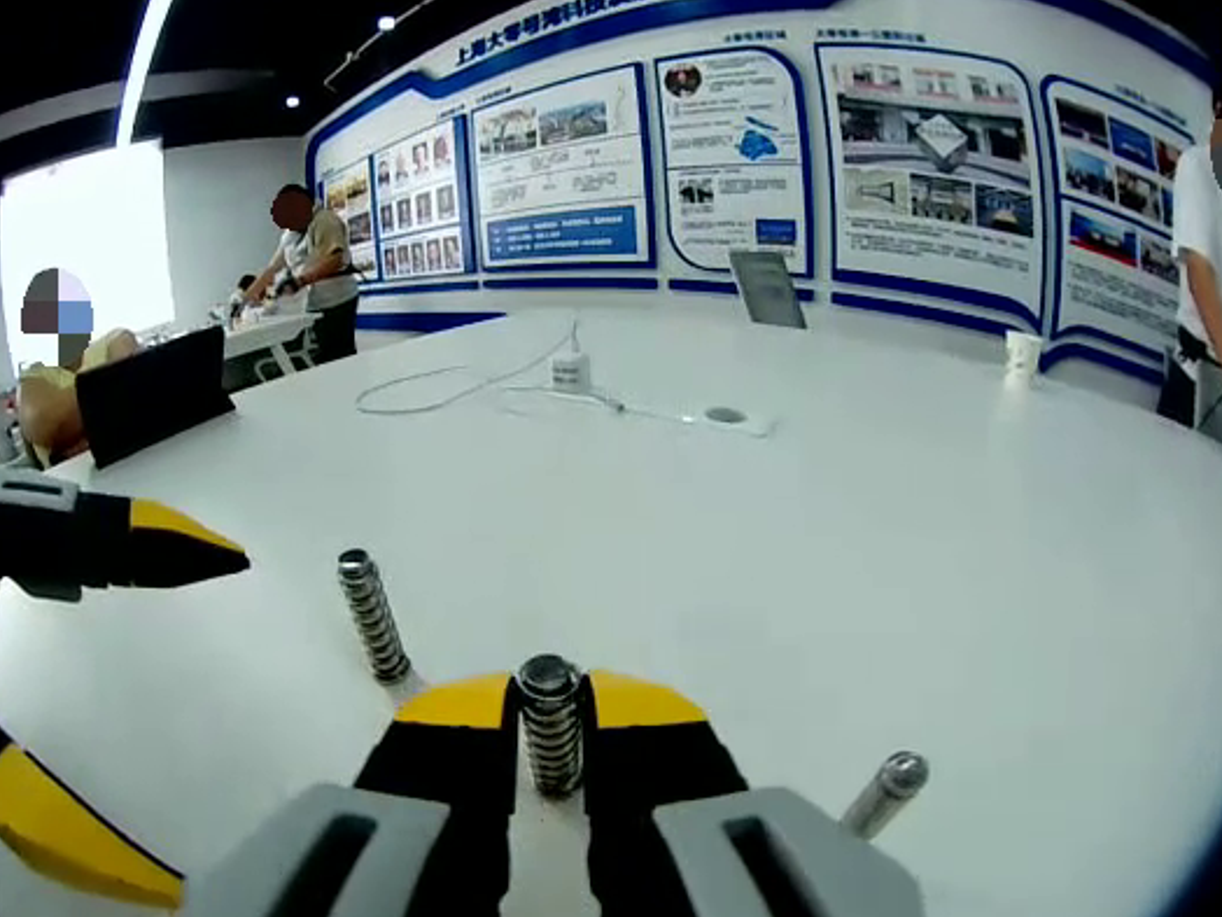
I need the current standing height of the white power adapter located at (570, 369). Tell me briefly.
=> It stands 1.6 inches high.
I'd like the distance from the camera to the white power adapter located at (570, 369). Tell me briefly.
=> About 19.5 inches from the camera.
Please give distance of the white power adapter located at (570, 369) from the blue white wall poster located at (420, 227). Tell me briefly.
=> Roughly 125.3 inches in a straight line.
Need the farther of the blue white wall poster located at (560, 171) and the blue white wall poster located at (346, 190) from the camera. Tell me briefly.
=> Farther: the blue white wall poster located at (346, 190)
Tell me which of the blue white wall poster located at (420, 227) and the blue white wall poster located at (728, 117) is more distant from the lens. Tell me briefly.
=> I'd go with the blue white wall poster located at (420, 227).
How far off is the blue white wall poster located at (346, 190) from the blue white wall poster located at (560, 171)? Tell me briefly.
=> The distance is about 92.3 inches.
